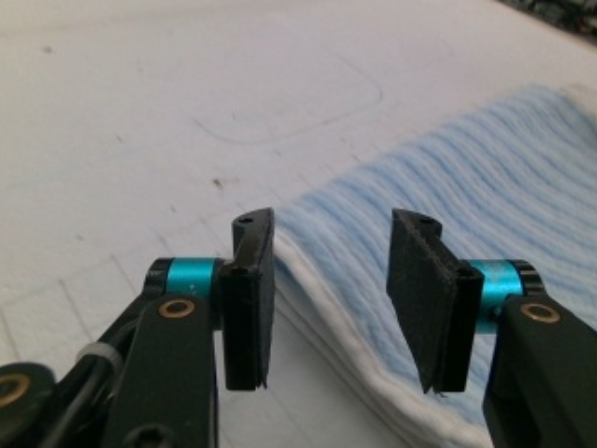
(1) From where this photo was taken, how far away is the spot at (86,51)? Roughly is fine.
Solution: 26 centimetres
(2) what is distance between the spot at (308,267) and the spot at (41,232)
Roughly is fine.
Solution: 11 centimetres
(3) Estimate the camera's range to the spot at (512,68). Roughly is fine.
Solution: 38 centimetres
